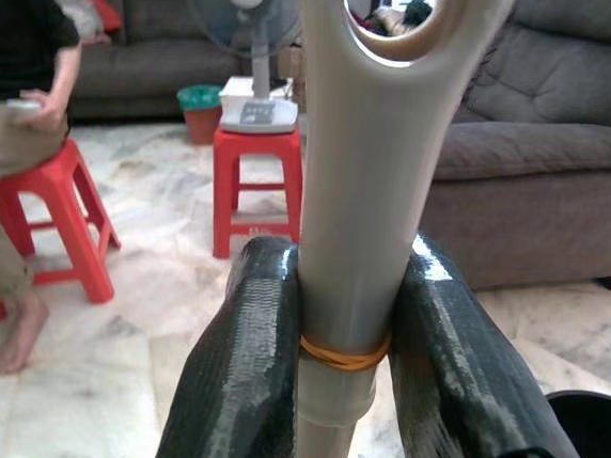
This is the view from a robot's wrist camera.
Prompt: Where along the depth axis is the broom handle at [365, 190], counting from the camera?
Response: Looks like 2.6 inches.

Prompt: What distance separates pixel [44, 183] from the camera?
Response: It's roughly 41.5 inches from the lens.

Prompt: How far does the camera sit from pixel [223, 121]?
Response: The camera is 48.9 inches from pixel [223, 121].

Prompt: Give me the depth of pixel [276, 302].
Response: Estimated at 2.7 inches.

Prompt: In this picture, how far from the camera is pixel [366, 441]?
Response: Its depth is about 35.2 inches.

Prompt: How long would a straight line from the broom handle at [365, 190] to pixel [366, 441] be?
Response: Roughly 37.4 inches in a straight line.

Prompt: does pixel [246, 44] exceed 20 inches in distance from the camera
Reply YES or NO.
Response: YES.

